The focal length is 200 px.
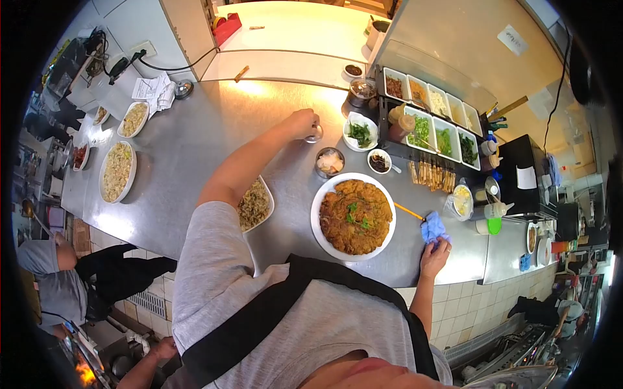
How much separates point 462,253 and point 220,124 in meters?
0.92

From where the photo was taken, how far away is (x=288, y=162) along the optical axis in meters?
0.55

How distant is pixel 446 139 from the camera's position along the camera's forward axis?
0.55 meters

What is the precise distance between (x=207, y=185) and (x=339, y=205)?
1.026 ft

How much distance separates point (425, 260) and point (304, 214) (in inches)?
14.78

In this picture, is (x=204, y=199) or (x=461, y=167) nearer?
(x=204, y=199)

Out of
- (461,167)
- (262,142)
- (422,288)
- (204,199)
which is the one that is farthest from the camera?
(461,167)

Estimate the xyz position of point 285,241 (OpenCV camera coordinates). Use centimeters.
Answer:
(-8.6, 9.8, 52.6)

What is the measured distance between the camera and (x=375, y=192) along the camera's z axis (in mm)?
507

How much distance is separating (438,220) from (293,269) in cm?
48.2

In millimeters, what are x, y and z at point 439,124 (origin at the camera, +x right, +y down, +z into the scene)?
(419, -279, 551)

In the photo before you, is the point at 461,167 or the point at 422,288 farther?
the point at 461,167

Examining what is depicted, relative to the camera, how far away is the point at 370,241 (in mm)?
491

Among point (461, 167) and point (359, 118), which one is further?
point (461, 167)

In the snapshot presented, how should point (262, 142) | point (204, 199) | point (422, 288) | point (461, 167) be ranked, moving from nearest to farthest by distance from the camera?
point (204, 199) → point (262, 142) → point (422, 288) → point (461, 167)

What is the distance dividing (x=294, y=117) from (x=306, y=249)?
0.34m

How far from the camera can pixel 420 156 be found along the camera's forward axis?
56.5 cm

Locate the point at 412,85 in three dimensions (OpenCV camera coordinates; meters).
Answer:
(0.326, -0.413, 0.542)

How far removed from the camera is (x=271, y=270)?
246mm

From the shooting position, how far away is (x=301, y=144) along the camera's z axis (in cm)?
55.2

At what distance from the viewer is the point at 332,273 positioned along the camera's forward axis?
27.1 cm

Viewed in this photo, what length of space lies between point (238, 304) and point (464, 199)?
0.71m

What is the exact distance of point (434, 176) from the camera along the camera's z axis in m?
0.56
